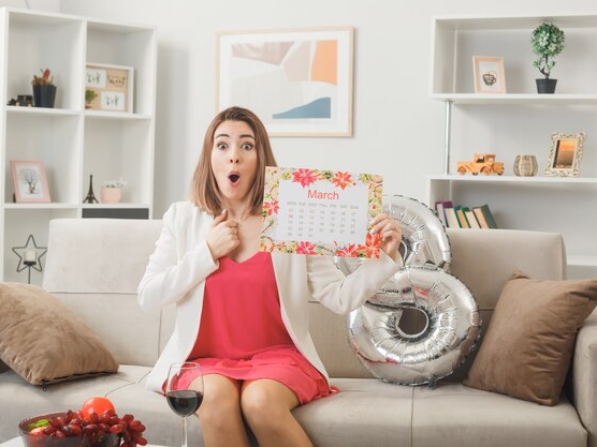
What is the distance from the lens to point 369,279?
244 cm

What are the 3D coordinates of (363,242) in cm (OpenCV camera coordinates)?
(17, 5, 239)

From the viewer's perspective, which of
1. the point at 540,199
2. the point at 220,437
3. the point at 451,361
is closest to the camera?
the point at 220,437

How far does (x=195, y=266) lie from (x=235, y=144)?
1.26 ft

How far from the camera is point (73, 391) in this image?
98.8 inches

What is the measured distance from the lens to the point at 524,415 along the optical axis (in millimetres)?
2325

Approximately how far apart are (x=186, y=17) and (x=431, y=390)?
3075 millimetres

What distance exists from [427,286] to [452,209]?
1.65 meters

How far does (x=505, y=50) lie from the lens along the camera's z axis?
14.5ft

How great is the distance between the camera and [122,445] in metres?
1.75

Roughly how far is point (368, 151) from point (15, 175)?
71.1 inches

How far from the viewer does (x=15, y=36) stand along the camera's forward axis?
4.73 m

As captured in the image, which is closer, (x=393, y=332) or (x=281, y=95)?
(x=393, y=332)

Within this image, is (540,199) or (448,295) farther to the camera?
(540,199)

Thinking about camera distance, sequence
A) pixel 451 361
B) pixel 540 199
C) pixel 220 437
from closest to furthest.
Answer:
pixel 220 437, pixel 451 361, pixel 540 199

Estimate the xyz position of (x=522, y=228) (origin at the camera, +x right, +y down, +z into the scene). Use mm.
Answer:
(1085, 26, 4393)

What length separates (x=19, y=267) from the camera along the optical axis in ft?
15.5

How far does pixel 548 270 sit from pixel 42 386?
5.06 ft

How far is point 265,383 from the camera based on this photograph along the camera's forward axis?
2311mm

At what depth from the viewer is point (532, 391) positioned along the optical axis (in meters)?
2.44

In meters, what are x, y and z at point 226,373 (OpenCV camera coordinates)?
(-0.19, 0.40, 2.38)

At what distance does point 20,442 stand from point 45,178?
294cm

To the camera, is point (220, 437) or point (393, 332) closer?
point (220, 437)
